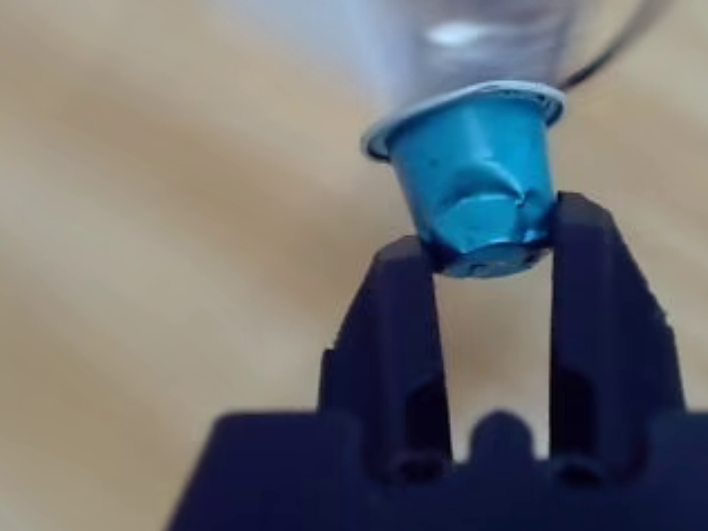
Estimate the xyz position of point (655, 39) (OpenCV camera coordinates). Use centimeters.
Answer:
(17.7, -13.5, 36.8)

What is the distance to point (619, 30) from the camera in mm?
372

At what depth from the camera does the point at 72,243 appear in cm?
38.9

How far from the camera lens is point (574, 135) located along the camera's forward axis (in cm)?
36.4

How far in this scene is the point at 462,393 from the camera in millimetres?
345

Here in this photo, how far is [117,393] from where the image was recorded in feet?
1.214

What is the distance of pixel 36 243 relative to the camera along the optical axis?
39.1cm

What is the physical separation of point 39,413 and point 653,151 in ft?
1.156

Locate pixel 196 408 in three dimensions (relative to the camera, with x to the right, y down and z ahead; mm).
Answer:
(-78, 73, 363)

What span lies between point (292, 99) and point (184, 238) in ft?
0.316

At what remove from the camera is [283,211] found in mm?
378

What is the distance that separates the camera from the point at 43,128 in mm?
405

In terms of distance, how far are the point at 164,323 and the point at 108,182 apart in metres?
0.084

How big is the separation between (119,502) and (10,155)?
0.194m

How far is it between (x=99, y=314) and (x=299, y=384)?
4.29 inches

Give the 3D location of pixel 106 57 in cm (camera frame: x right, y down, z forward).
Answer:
(-13.6, -11.7, 40.9)

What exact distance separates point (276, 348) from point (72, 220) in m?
0.129

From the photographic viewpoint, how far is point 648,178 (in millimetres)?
353
